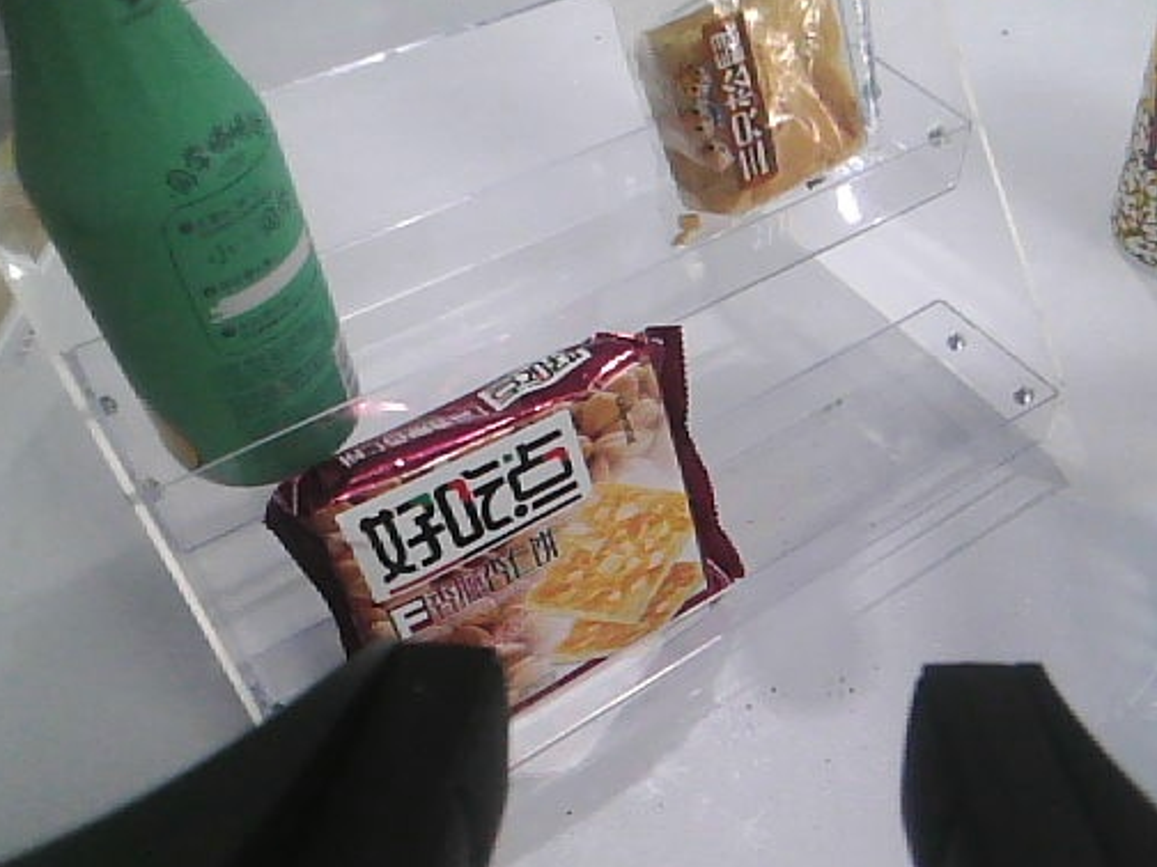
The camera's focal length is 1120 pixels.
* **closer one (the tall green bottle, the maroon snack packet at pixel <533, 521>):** the tall green bottle
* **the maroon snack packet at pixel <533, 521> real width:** 13 cm
